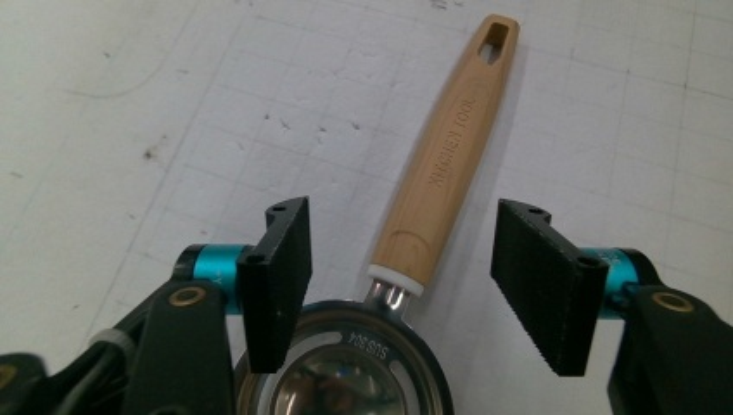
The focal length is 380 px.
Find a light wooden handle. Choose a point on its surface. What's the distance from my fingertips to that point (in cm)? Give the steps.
Where the fingertips would meet: at (398, 232), depth ≈ 11.4 cm
Light wooden handle: at (450, 156), depth ≈ 13.4 cm
Ahead = object depth − fingertip depth = 13.4 − 11.4 = 2.0 cm
Right of the fingertips ≈ 2.0 cm
Down from the fingertips ≈ -2.6 cm
Straight-line distance = √(ahead² + right² + down²) = √(2.0² + 2.0² + (-2.6)²) = 3.8 cm
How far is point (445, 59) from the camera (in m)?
0.167
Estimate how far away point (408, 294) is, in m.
0.126
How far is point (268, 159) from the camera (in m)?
0.156
